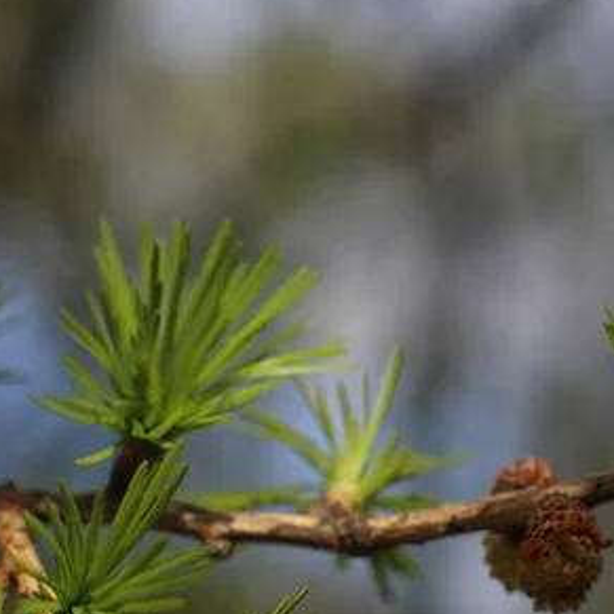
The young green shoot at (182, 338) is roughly 25 mm across.
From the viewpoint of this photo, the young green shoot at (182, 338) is 120 mm away.
